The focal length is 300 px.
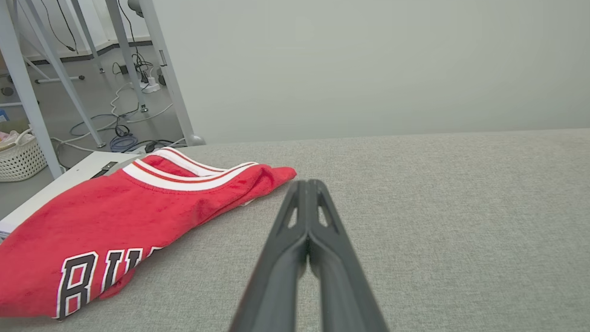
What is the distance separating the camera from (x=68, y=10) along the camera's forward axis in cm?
207.8

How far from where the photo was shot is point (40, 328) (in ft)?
0.793

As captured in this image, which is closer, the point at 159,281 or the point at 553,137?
the point at 159,281

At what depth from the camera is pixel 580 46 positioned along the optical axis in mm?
551

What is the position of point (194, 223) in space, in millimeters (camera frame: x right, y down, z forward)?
(-100, 57, 293)

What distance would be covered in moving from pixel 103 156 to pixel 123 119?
2.368ft

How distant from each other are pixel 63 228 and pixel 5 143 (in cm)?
113.5

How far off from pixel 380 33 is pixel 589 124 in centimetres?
53.3

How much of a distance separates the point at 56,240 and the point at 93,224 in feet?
0.101

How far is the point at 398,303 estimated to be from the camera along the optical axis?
22.9cm

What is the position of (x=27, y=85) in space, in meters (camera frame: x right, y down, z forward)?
(-0.788, -0.238, 0.840)

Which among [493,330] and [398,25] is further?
[398,25]

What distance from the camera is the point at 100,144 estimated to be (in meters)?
1.243

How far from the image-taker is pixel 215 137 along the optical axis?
0.747 metres

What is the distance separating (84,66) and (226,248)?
9.071 feet

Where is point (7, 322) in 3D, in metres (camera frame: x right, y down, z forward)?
(-0.261, 0.142, 0.251)

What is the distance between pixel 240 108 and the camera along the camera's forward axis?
0.692 metres

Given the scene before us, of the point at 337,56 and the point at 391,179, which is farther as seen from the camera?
the point at 337,56

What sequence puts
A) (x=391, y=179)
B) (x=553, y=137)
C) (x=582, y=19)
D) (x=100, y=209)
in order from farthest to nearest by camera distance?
1. (x=582, y=19)
2. (x=553, y=137)
3. (x=391, y=179)
4. (x=100, y=209)

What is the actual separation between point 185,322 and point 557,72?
0.783 m

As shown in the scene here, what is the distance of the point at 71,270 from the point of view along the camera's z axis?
0.236 metres

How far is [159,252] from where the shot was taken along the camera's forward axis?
29.3 centimetres

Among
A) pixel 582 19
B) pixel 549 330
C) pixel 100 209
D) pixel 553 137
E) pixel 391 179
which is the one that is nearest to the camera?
pixel 549 330
